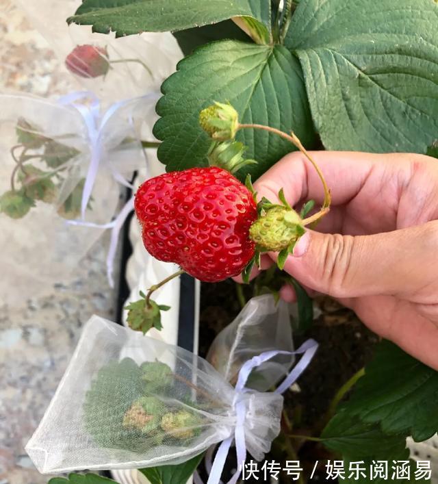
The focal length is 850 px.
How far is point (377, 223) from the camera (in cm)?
33.6
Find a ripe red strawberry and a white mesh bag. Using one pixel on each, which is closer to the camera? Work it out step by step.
Ripe red strawberry: pixel (198, 221), depth ≈ 24.4 cm
White mesh bag: pixel (143, 406), depth ≈ 29.3 cm
Depths: 24.4 < 29.3
Answer: ripe red strawberry
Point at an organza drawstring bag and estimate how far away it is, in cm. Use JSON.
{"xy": [255, 341], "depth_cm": 34.9}
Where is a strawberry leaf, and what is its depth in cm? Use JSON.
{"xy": [244, 94], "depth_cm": 29.9}
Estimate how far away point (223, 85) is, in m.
0.297
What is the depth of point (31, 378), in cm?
39.4
